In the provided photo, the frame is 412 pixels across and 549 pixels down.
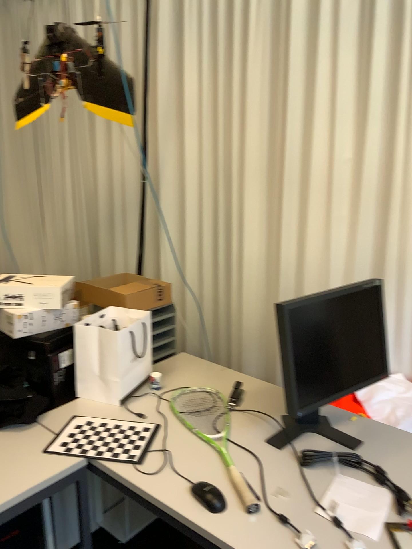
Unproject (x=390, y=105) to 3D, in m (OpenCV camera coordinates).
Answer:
(0.69, -0.61, 1.70)

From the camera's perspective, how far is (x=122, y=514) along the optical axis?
2008mm

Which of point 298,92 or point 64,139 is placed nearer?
point 298,92

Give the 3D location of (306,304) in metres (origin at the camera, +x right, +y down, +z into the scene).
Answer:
(0.31, 0.11, 1.41)

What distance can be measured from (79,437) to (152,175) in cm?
142

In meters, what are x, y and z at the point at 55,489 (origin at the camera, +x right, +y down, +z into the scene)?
(-0.46, 0.68, 1.40)

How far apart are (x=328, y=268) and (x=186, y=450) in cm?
98

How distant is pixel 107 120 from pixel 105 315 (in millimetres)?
800

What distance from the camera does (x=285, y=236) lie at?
2.04 metres

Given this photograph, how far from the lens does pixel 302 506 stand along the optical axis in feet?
4.00

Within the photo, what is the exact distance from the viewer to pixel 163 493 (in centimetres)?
125

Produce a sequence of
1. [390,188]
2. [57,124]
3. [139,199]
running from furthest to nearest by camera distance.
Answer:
[57,124]
[139,199]
[390,188]

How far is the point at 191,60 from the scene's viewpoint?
2.20m

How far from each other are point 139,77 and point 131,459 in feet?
6.19

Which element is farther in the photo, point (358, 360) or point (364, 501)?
point (358, 360)

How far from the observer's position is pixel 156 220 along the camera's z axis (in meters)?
2.44

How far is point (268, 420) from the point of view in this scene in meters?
1.64

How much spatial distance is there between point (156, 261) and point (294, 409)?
4.48ft

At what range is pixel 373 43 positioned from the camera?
168 centimetres

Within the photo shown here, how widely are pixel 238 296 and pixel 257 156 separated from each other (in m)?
0.67

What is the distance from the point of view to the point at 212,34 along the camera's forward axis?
2094 millimetres

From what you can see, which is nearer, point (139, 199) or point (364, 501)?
point (364, 501)

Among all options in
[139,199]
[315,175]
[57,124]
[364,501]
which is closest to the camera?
[364,501]
